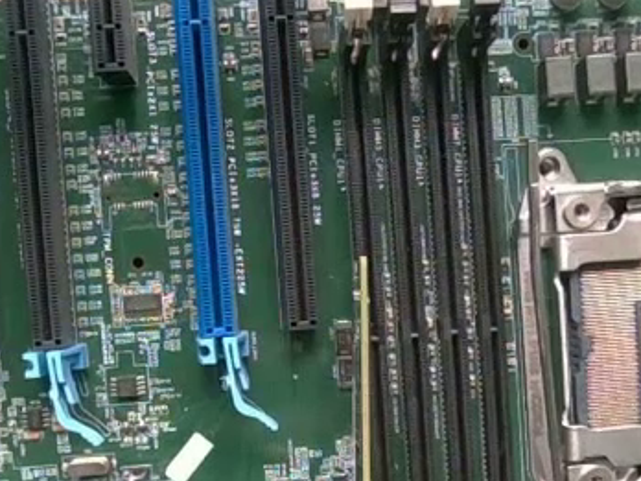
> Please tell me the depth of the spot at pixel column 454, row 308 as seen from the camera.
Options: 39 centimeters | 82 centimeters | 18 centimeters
18 centimeters
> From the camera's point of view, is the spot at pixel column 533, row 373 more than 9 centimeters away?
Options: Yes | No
Yes
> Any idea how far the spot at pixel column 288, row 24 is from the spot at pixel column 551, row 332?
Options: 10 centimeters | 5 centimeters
10 centimeters
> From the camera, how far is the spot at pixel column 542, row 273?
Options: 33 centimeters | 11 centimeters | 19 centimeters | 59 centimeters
19 centimeters
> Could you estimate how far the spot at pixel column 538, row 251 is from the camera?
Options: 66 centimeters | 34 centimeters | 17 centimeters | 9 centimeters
17 centimeters
